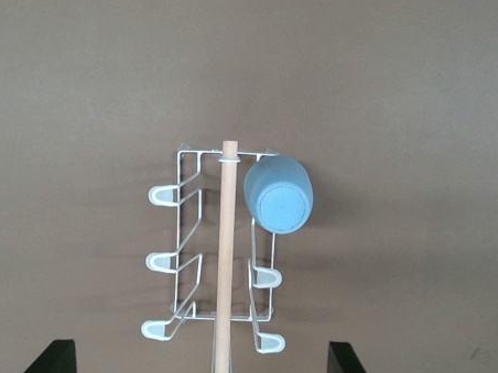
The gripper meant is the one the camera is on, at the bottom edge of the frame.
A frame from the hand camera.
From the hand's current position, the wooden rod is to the right.
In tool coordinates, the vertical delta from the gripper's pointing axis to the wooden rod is 6.4 centimeters up.
